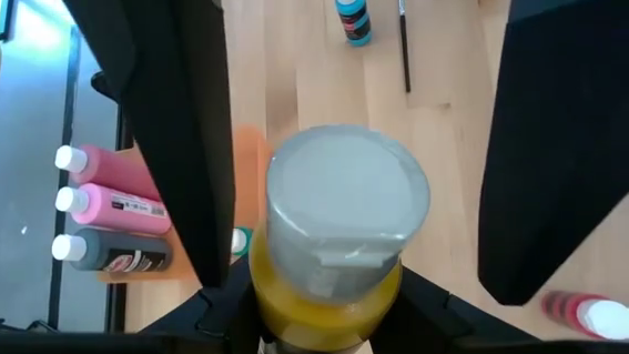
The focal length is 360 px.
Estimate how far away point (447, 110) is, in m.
0.420
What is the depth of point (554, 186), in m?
0.056
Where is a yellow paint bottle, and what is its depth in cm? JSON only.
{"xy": [346, 180], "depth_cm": 6.0}
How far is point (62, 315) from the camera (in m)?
1.689
